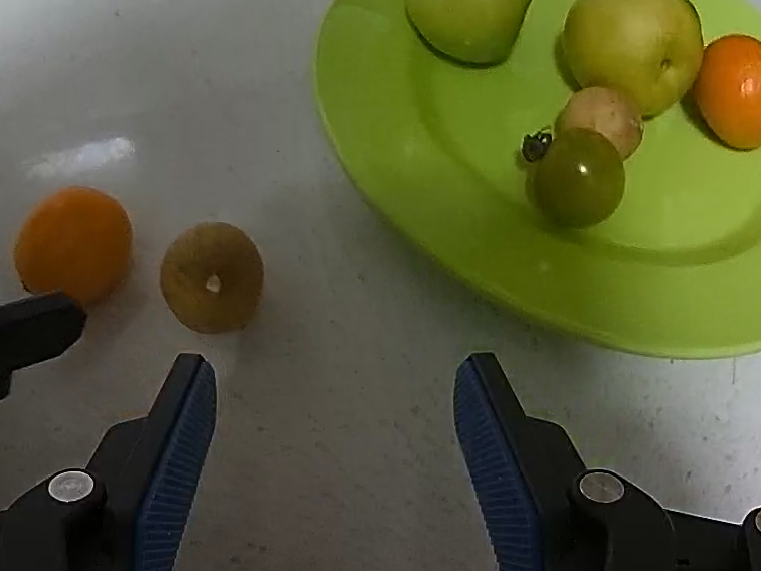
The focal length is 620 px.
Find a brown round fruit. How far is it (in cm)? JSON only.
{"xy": [211, 273], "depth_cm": 14.9}
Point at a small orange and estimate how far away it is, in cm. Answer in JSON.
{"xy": [741, 87], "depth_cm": 17.8}
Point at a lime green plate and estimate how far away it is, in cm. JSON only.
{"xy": [725, 251], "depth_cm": 16.6}
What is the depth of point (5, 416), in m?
0.145
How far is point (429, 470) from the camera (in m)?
0.139
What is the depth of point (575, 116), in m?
0.181
